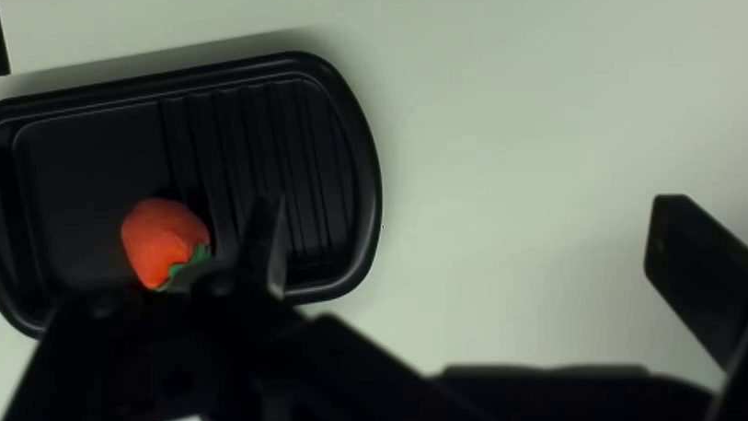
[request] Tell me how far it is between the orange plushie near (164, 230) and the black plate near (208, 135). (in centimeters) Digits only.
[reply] 6.6
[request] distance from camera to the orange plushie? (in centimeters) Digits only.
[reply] 39.6
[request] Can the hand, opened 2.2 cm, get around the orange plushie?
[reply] nope
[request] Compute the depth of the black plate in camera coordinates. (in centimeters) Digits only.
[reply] 42.6
